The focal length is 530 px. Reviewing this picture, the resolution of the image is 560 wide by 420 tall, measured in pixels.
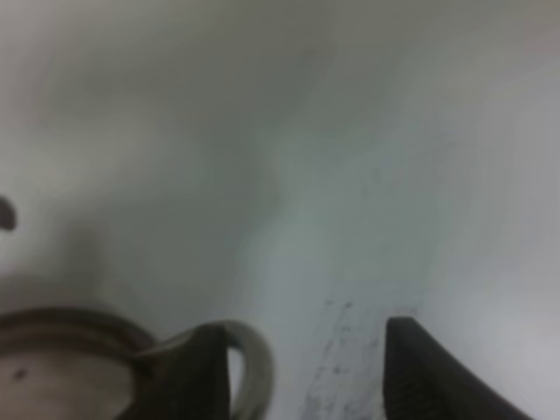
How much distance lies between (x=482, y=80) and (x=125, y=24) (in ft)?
0.442

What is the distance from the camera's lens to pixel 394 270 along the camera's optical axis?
8.65 inches

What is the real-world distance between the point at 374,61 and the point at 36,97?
110 mm

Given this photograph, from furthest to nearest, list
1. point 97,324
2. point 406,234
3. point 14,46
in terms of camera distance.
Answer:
point 406,234 > point 97,324 > point 14,46

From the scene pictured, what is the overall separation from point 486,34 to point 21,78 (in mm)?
162

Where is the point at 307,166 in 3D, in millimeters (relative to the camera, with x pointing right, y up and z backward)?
(9, 16, -190)

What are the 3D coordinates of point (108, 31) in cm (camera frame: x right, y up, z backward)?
(-4.9, 5.1, -15.3)

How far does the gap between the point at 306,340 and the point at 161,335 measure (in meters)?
0.058

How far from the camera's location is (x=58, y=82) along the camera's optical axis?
152mm

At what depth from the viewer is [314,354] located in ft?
0.709

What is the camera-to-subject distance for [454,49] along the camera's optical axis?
200 millimetres

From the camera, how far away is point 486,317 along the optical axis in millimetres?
249

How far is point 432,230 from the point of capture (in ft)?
0.726

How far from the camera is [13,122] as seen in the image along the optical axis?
0.493ft

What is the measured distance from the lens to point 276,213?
0.191m

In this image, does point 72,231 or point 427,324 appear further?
point 427,324

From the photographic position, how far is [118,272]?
0.572 ft

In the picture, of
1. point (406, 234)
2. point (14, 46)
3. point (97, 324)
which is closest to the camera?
point (14, 46)

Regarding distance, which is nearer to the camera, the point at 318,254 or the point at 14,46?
the point at 14,46

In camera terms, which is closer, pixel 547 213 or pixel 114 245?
pixel 114 245

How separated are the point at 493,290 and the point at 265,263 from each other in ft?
0.379

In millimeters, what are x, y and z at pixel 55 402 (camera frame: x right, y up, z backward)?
(-68, -57, -161)

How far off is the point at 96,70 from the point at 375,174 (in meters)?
0.104
